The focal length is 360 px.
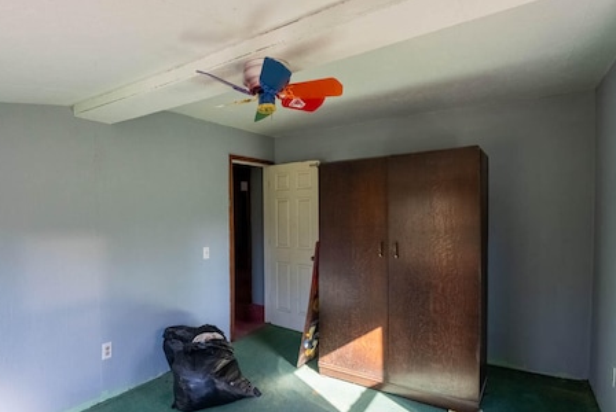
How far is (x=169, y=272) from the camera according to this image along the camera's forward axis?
9.52 feet

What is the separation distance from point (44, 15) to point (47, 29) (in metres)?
0.10

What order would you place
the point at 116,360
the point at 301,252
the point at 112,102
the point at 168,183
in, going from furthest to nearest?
the point at 301,252
the point at 168,183
the point at 116,360
the point at 112,102

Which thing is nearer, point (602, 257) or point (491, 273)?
point (602, 257)

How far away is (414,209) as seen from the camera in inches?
104

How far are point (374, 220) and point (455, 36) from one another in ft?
4.28

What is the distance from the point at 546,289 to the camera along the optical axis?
304 cm

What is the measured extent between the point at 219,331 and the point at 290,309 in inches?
47.0

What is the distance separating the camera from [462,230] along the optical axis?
2507 millimetres

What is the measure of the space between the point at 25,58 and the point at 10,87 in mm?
480

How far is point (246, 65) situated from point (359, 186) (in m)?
1.54

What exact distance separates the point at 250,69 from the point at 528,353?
10.2 ft

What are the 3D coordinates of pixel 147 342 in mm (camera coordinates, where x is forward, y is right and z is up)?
(2684, -1293, -1096)

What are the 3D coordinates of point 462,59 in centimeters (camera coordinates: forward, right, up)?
(219, 85, 82)

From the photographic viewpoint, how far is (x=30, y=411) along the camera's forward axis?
1.95 m

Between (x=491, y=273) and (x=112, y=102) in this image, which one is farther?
(x=491, y=273)

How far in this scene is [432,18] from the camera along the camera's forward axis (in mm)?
1244

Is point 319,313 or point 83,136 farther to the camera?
point 319,313

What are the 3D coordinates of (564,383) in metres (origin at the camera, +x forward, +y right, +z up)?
(2.88, 1.88, -1.34)

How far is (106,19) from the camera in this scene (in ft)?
3.68

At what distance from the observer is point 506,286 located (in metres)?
3.14

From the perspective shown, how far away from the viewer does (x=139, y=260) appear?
2658 mm

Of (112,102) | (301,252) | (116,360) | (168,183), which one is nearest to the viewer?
(112,102)
